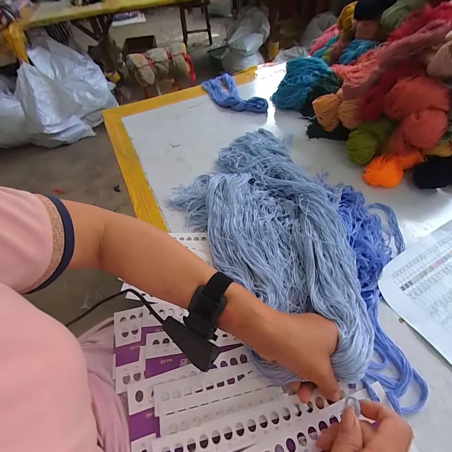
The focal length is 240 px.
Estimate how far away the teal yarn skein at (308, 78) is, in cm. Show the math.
Edge pixels: (271, 100), (329, 67)
True size ≈ 18.8 cm
Size in pixels = √((329 − 271)² + (100 − 67)²) = 67 px
Distance from the camera = focal length × true size / size in pixels = 240 × 18.8 / 67 = 67.3 cm
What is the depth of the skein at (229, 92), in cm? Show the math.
Edge pixels: (211, 78), (262, 113)
True size ≈ 19.4 cm
Size in pixels = √((262 − 211)² + (113 − 78)²) = 62 px
Distance from the camera = focal length × true size / size in pixels = 240 × 19.4 / 62 = 75.1 cm
